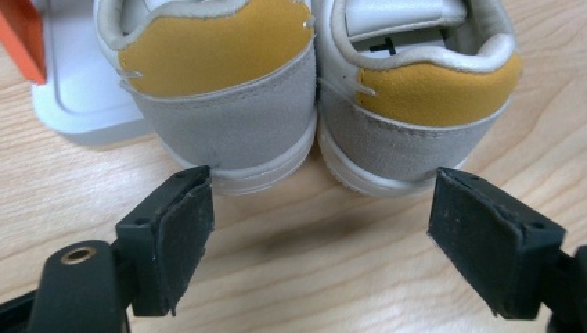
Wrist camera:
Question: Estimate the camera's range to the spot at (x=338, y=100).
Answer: Approx. 3.3 inches

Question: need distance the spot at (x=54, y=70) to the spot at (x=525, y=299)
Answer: Approx. 7.5 inches

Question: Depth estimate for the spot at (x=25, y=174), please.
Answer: Approx. 5.2 inches

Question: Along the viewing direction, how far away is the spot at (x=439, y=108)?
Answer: Approx. 2.7 inches

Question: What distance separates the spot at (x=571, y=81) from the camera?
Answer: Approx. 6.6 inches

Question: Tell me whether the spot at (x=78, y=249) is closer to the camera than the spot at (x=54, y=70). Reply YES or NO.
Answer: YES

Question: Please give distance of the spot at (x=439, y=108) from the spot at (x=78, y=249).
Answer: Approx. 3.3 inches

